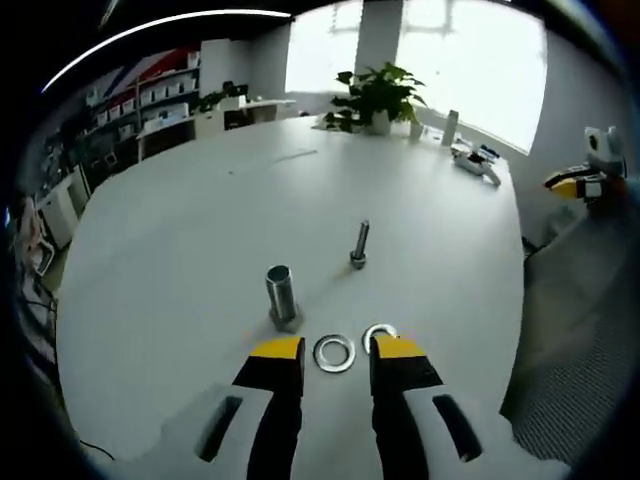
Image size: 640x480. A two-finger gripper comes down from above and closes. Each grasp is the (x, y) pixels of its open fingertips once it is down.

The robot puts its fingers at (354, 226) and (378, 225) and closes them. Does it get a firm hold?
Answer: No

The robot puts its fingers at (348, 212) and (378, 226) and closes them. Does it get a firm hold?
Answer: No

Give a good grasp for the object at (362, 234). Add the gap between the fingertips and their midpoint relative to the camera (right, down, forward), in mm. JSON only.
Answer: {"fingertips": [[349, 244], [371, 246]], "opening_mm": 24, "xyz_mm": [28, 2, 225]}

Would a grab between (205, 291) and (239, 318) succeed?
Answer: No

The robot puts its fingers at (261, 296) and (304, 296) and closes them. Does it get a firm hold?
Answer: Yes

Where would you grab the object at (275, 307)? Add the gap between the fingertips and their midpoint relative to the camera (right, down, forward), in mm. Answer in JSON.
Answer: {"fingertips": [[261, 287], [304, 312]], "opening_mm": 43, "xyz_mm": [-41, 44, 158]}

